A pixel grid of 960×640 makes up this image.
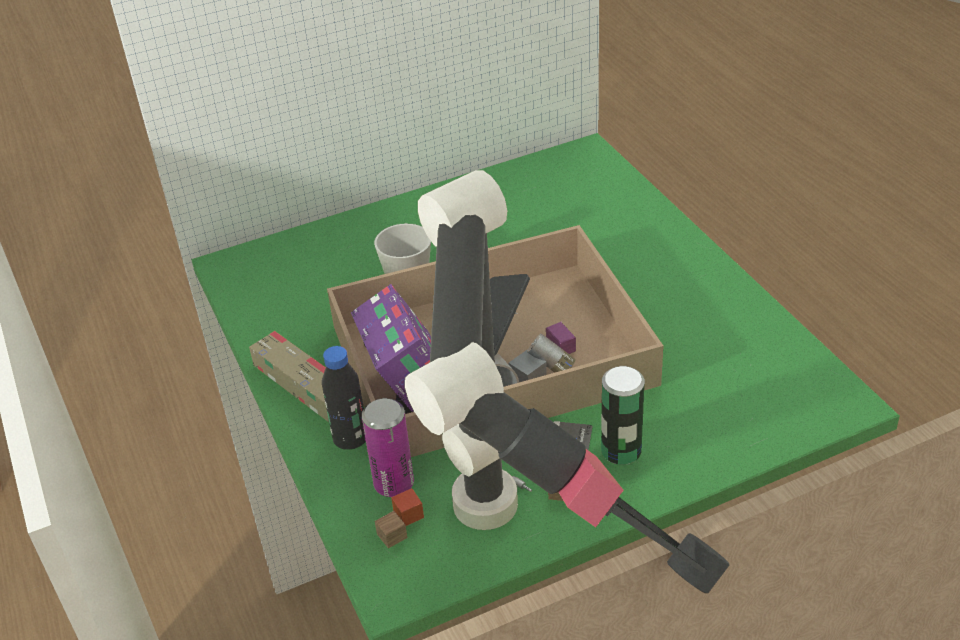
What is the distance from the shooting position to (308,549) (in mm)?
2532

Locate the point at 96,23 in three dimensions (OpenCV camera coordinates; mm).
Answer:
(-1504, -1163, 4702)

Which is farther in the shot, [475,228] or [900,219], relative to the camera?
[900,219]

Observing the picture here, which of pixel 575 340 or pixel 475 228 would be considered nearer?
pixel 475 228

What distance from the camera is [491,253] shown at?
1.82 meters

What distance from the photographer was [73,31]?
4661 mm

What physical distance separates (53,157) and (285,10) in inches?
96.07

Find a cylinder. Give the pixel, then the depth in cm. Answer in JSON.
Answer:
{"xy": [703, 559], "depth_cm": 112.4}

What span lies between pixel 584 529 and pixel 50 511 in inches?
25.89

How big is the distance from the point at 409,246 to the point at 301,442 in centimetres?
39.7

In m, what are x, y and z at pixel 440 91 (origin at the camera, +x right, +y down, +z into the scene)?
(-0.066, -0.382, 2.005)

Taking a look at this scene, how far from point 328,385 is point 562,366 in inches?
13.11

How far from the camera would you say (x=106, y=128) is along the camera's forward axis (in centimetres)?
408.9

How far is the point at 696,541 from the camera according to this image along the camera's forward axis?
3.714 feet

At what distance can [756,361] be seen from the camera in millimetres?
1702

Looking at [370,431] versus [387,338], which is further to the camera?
[387,338]

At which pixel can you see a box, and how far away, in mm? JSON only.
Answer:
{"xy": [393, 338], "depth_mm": 1571}

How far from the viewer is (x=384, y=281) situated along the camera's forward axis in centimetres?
178.2

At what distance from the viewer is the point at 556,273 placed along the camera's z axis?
6.151ft
